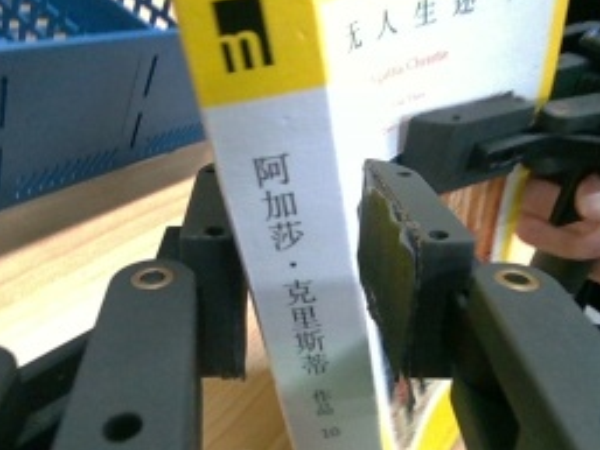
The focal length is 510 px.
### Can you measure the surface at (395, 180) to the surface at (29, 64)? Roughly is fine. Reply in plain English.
In the real scene, the surface at (395, 180) and the surface at (29, 64) are separated by 17 cm, point to point.

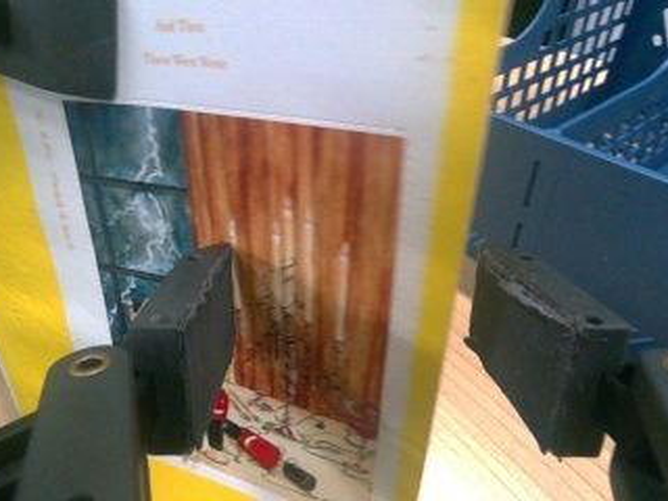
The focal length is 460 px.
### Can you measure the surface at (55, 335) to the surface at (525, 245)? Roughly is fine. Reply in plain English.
In the real scene, the surface at (55, 335) and the surface at (525, 245) are separated by 21 cm, point to point.

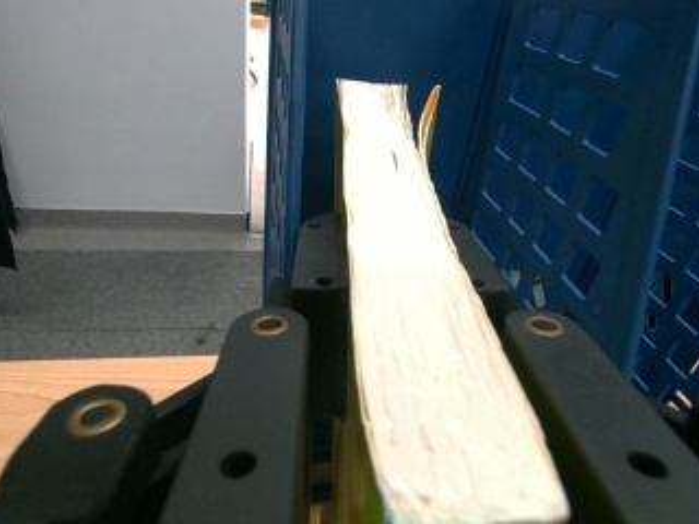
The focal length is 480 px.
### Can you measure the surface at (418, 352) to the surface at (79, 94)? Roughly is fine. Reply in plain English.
In the real scene, the surface at (418, 352) and the surface at (79, 94) are separated by 160 cm, point to point.

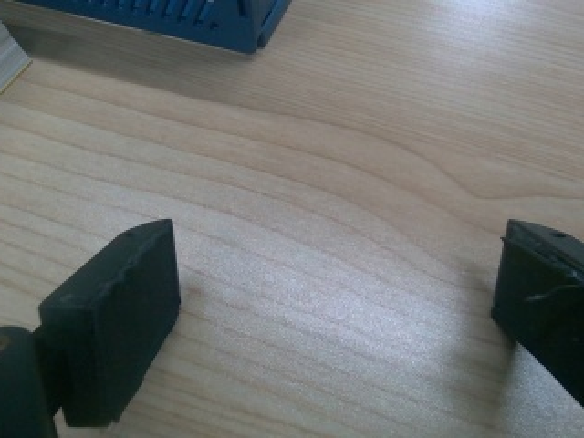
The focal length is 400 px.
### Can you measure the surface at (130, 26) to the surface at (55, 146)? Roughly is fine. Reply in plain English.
In the real scene, the surface at (130, 26) and the surface at (55, 146) are separated by 6 cm, point to point.

